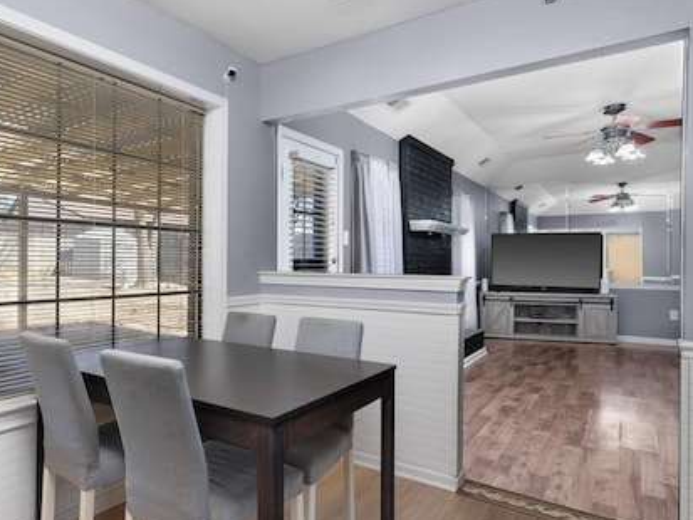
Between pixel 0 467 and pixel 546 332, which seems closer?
pixel 0 467

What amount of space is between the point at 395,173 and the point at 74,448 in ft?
13.0

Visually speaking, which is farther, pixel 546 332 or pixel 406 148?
pixel 546 332

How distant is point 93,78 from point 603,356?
669cm

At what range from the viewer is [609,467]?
315 cm

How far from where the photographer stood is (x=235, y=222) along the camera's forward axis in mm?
3150

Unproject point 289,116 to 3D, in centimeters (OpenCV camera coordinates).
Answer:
(-40, -97, 330)

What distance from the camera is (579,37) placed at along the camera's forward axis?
247 cm

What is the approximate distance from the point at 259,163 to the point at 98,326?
1.58m

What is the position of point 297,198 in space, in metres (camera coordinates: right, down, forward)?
(-0.39, -0.47, 3.71)

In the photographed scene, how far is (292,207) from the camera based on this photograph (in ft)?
12.0

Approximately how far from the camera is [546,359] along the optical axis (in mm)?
6437

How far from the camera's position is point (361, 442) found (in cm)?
299

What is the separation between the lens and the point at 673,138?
5917 millimetres

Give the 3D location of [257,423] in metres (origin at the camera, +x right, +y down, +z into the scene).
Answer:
(-0.27, 0.50, 1.43)

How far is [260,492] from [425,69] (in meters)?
2.35

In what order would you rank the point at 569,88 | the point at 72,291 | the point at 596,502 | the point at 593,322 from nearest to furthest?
the point at 72,291, the point at 596,502, the point at 569,88, the point at 593,322

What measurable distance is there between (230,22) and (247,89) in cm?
52

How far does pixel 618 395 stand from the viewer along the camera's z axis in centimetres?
489

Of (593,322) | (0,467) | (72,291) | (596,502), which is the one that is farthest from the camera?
(593,322)

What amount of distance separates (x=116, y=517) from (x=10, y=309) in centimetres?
115

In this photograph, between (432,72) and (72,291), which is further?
(432,72)

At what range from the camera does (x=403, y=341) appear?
9.67 ft
